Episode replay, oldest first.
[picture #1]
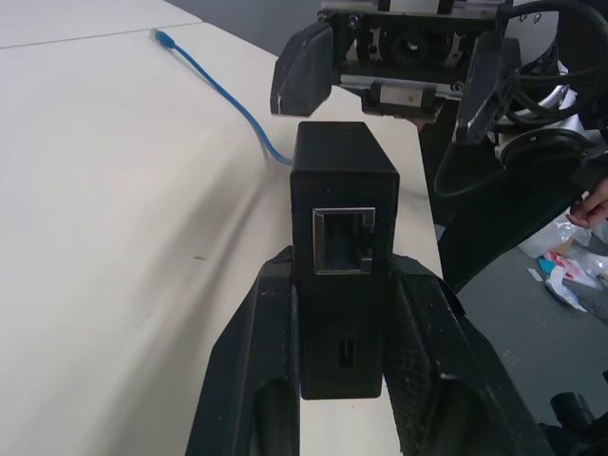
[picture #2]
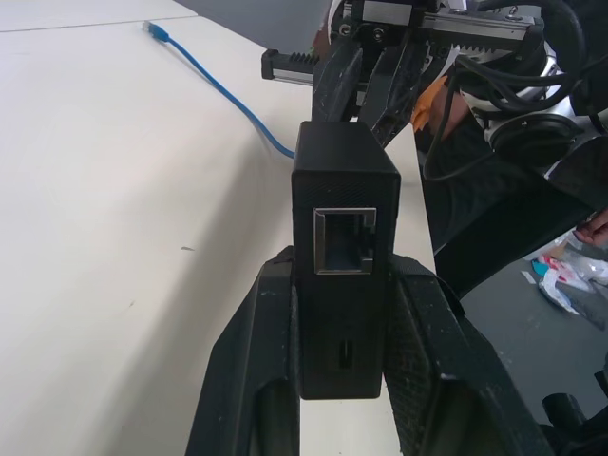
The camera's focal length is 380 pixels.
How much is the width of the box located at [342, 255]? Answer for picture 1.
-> 1.9 cm
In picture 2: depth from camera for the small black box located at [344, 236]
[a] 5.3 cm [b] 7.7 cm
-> b
